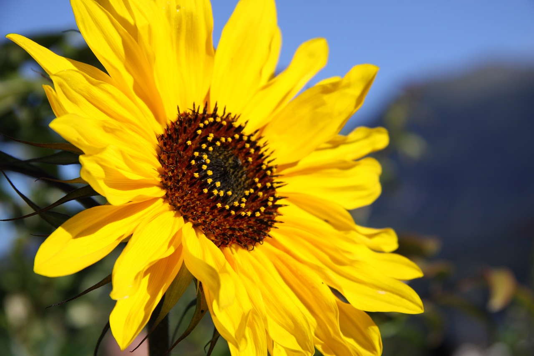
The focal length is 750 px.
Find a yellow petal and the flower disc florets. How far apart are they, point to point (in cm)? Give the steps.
Yellow petal: at (346, 272), depth ~ 21.7 cm
Flower disc florets: at (219, 177), depth ~ 22.3 cm
Gap in the image plane ~ 4.7 cm
Depth gap = 22.3 - 21.7 = 0.6 cm
Total distance = sqrt(gap in the image plane**2 + depth gap**2) = sqrt(4.7**2 + 0.6**2) = 4.7 cm
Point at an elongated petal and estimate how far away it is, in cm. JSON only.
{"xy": [88, 237], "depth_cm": 17.2}
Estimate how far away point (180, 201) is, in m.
0.200
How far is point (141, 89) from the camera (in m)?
0.199
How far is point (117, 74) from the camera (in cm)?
19.1
